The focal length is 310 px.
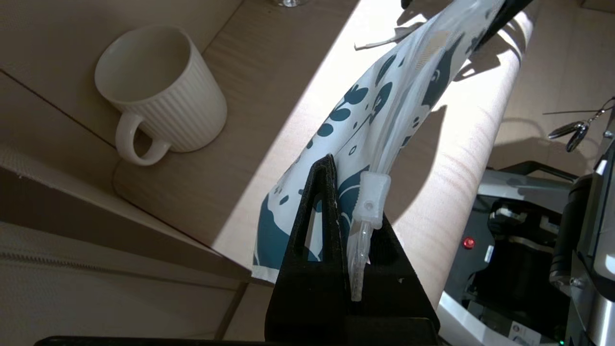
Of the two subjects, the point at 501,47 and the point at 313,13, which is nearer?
the point at 501,47

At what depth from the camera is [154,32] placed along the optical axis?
29.1 centimetres

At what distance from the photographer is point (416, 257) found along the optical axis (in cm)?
27.6

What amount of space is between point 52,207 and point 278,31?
1.125 ft

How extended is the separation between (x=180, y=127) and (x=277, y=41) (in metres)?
0.177

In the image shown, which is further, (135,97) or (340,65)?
(340,65)

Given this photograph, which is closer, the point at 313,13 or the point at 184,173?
the point at 184,173

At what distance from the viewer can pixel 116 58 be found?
288 mm

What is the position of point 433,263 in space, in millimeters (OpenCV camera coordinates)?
(110, 75, 275)

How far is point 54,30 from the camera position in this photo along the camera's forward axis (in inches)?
9.69

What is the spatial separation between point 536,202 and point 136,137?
0.891 meters

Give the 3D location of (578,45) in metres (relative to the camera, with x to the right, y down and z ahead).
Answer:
(1.022, -0.507, 1.169)

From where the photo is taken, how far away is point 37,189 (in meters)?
0.116

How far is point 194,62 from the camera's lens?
0.271 meters

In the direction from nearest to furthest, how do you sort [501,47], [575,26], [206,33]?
[501,47] → [206,33] → [575,26]

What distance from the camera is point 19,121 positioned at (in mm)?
242

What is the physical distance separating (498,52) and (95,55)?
41.4cm

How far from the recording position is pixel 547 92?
43.79 inches

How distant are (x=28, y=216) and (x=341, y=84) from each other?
0.302 m

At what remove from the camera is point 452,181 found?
298 mm

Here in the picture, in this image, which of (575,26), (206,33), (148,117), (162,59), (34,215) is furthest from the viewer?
(575,26)

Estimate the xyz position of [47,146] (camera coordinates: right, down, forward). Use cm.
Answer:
(-22.6, -2.8, 26.7)

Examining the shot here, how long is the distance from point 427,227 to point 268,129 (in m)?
0.192
